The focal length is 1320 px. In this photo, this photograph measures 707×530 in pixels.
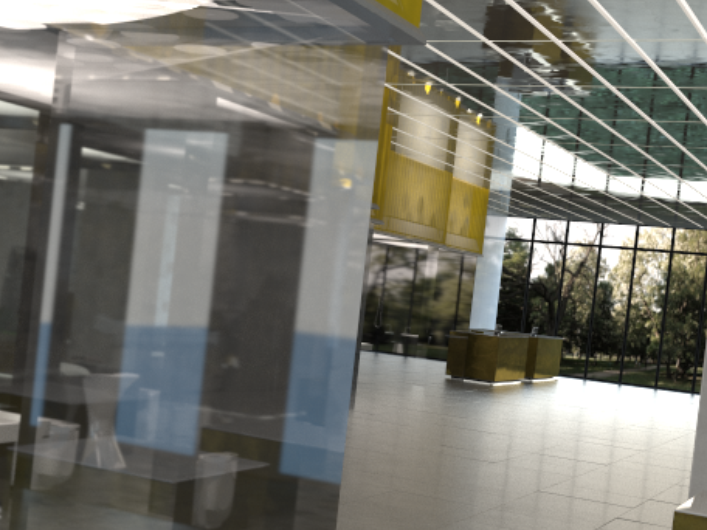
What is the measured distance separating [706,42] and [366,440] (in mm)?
8384

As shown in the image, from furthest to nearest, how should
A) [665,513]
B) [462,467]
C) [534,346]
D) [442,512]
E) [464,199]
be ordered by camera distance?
[534,346] > [464,199] > [462,467] > [665,513] > [442,512]

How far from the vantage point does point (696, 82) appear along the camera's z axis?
2067cm

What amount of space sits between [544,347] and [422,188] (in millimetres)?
14674

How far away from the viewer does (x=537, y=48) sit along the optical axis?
18.8m

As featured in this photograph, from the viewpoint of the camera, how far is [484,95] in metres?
23.2

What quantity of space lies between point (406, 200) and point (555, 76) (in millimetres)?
13894

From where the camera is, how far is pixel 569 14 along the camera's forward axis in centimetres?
1650

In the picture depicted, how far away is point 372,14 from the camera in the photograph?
6.89 m

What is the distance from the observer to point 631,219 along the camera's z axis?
50031 millimetres

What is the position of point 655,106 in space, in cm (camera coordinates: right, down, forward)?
(463, -253, 2316)

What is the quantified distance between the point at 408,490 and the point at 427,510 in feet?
4.68

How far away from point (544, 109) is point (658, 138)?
3.74 m

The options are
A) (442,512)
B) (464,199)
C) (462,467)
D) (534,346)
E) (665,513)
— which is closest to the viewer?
(442,512)

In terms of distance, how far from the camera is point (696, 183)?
3536cm

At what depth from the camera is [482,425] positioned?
28.2m

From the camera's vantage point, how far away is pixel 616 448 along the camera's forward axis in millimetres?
26837

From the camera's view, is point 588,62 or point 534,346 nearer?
point 588,62

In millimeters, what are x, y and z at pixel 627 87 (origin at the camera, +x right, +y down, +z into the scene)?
(3908, -2639, 21489)

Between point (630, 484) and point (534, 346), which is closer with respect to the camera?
point (630, 484)

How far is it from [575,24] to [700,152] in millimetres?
12665

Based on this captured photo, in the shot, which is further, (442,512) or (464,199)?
(464,199)

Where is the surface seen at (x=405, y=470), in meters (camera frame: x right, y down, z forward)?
(0.66, 2.91, 19.41)
